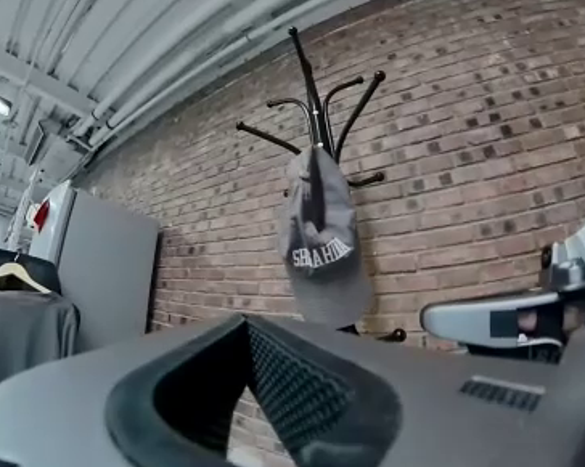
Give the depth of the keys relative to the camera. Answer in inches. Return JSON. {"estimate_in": null}
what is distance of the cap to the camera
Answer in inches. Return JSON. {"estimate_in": 13.4}
